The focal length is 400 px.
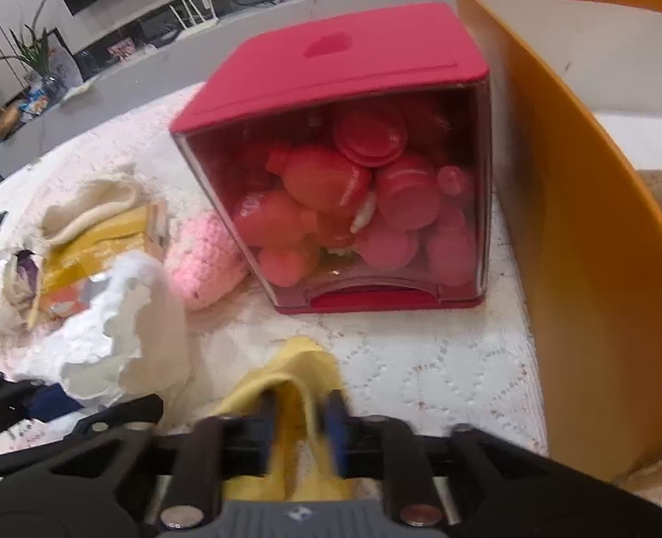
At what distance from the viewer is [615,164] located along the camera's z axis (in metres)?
0.07

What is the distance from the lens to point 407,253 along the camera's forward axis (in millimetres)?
172

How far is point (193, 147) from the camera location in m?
0.14

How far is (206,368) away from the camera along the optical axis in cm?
20.3

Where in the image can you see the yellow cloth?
(294,371)

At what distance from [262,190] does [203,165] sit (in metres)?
0.03

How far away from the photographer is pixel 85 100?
1.59 m

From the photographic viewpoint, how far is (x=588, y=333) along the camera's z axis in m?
0.10

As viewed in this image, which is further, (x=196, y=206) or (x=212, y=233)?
(x=196, y=206)

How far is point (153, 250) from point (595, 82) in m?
0.36

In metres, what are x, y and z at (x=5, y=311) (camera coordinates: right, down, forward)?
(-0.282, 0.031, 0.271)

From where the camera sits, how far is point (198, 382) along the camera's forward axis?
19.9cm

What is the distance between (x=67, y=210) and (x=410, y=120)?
281 mm

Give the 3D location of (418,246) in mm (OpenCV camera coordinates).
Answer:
(36, -10, 169)

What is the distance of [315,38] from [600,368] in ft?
0.57

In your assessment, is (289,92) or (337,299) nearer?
(289,92)

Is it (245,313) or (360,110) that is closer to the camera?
(360,110)

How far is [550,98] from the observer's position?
10.6 cm
